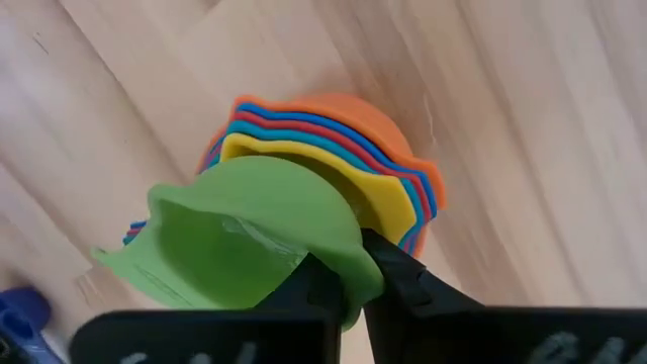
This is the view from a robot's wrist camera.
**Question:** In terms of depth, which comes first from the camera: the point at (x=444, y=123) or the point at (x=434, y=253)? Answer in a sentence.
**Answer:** I'd say the point at (x=444, y=123).

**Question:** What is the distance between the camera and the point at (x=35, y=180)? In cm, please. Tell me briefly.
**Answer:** Somewhere near 23.4 cm.

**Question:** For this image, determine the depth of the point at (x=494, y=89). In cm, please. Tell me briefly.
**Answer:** Maybe 13.3 cm.

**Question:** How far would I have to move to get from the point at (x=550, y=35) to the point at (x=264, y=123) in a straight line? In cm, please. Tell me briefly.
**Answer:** roughly 11.2 cm

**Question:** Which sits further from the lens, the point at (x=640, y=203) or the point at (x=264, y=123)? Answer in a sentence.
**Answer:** The point at (x=640, y=203) sits farther back.

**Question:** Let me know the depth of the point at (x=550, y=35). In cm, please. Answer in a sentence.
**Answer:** The camera is 12.1 cm from the point at (x=550, y=35).

